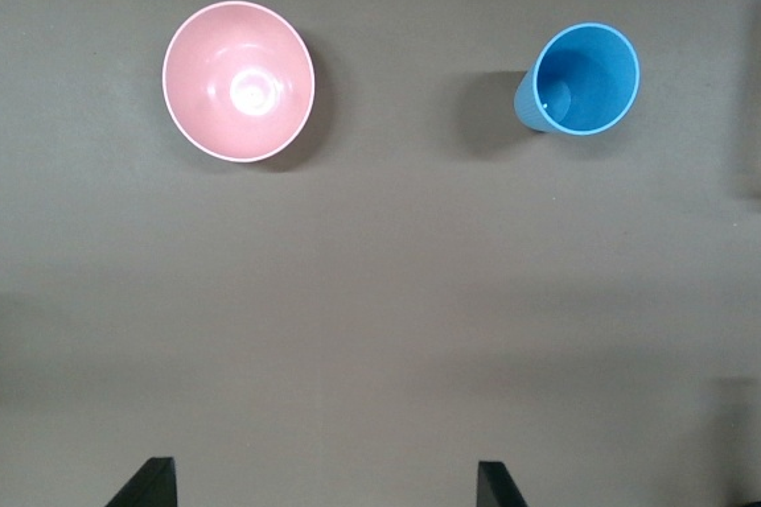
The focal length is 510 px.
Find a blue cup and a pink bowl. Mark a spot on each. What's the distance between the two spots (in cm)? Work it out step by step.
Blue cup: at (578, 89), depth: about 48.1 cm
Pink bowl: at (237, 69), depth: about 49.2 cm
Offset in the image plane: about 32.6 cm
Depth offset = 49.2 - 48.1 = 1.1 cm
Distance = sqrt(offset in the image plane^2 + depth offset^2) = sqrt(32.6^2 + 1.1^2) = 32.6 cm
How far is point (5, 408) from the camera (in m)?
0.57
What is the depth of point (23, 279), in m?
0.55
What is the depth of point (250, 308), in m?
0.55
